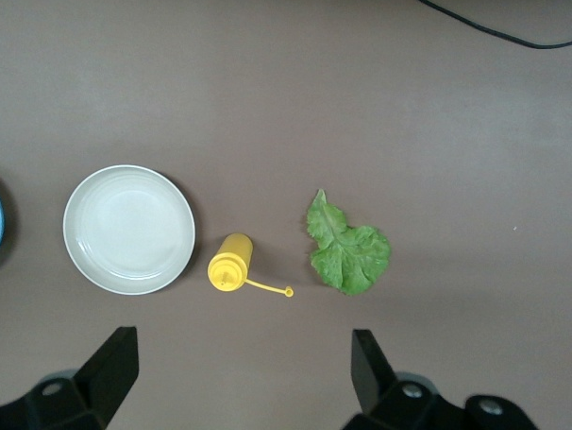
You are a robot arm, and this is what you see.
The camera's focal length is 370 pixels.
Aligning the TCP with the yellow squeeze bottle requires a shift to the left.
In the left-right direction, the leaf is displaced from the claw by 13.4 centimeters to the right.
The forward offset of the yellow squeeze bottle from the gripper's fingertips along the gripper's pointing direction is 25.9 centimeters.
